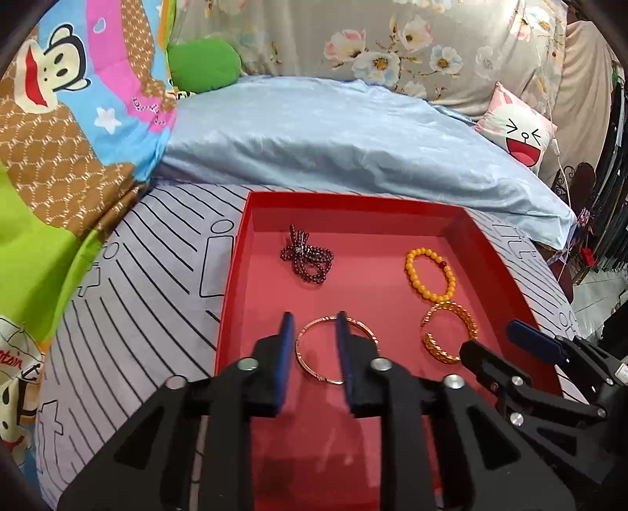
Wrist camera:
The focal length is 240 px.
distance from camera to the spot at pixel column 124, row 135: 0.284 metres.
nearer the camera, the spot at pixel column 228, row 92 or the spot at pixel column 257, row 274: The spot at pixel column 257, row 274.
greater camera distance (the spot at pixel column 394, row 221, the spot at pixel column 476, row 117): The spot at pixel column 476, row 117.
